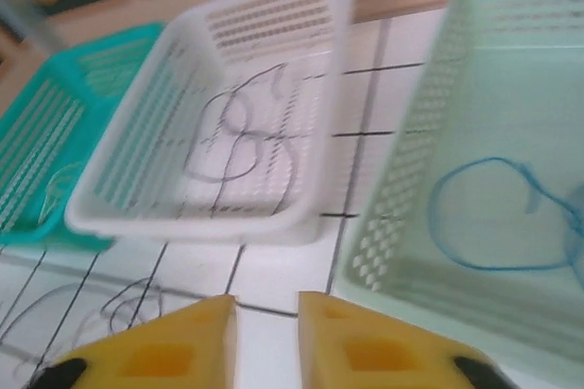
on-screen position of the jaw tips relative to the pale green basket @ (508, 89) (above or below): below
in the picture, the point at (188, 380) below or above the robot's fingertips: below
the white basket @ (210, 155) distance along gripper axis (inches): 15.9
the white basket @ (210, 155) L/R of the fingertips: left
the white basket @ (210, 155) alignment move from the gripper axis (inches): 2.5 left, 6.2 down
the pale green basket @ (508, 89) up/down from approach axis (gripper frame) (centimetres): 4.5 down
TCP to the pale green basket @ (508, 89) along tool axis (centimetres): 32.2
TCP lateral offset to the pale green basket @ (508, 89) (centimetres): 23.7 right
